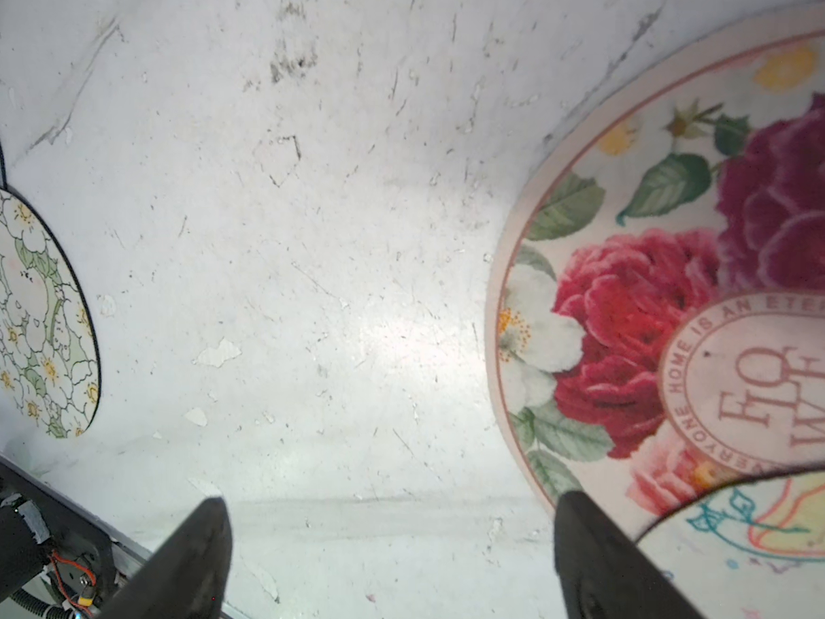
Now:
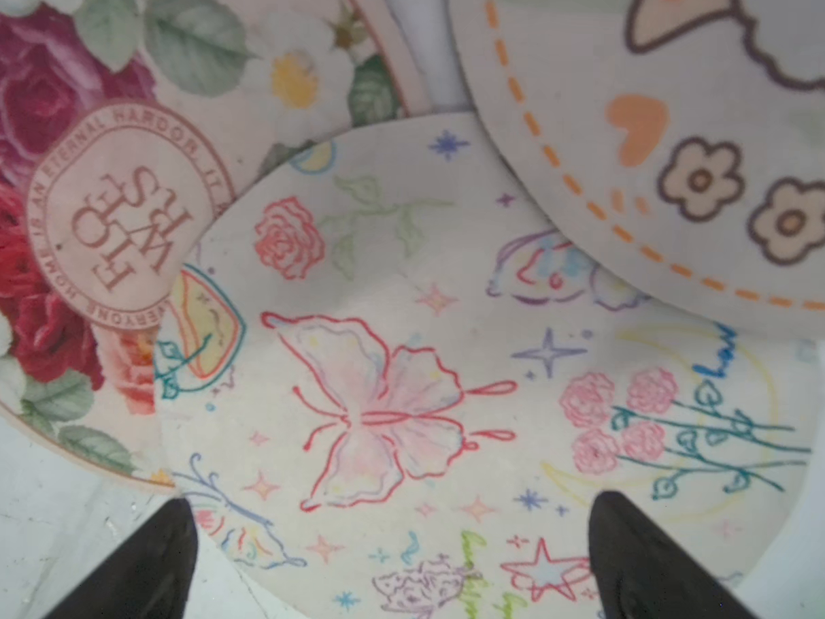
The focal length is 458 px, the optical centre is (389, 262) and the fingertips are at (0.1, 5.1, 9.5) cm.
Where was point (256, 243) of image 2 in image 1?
out of view
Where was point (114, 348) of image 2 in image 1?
[668, 450]
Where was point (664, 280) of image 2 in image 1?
out of view
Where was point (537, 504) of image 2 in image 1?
out of view
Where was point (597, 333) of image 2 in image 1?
out of view
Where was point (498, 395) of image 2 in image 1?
out of view
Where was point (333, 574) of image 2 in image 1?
out of view
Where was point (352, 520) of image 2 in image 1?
out of view
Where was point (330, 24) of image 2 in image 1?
out of view
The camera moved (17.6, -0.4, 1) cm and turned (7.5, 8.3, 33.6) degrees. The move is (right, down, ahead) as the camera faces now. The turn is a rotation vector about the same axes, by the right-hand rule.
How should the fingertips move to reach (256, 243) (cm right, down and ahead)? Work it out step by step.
Match in image 1: out of view, so can't triangulate
Estimated depth ≈ 12.5 cm
Right of the camera = (x - centre x) × depth / focal length = (256 - 389) × 12.5 / 458 = -3.6 cm
Down from the camera = (y - centre y) × depth / focal length = (243 - 262) × 12.5 / 458 = -0.5 cm
From the fingertips = (right, down, depth) - fingertips = (-3.6, -0.5, 12.5) - (0.1, 5.1, 9.5) = (-3.7, -5.6, 3.0) cm
If I closed now, would that point be between the fingertips? no
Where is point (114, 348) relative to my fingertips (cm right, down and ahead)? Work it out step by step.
Match in image 1: (668, 450)
Lens distortion: small
Corrected for the turn = (668, 450) rotated by (-7.5, -8.3, -33.6) degrees = (664, 337)
Parallax in x = 664 - 114 = 550 px
Pixels from centre = 664 - 389 = 275 px
Depth = (focal length × move right - pixels from centre × move ahead) / parallax = (458 × 17.6 - 275 × 1) / 550 = (8060.8 - 275) / 550 = 7785.8 / 550 = 14.2 cm
Right of the camera ≈ -8.6 cm
Down from the camera ≈ 2.5 cm
From the fingertips = (right, down, depth) - fingertips = (-8.6, 2.5, 14.2) - (0.1, 5.1, 9.5) = (-8.7, -2.6, 4.7) cm
If I closed now, would that point be between the fingertips? no
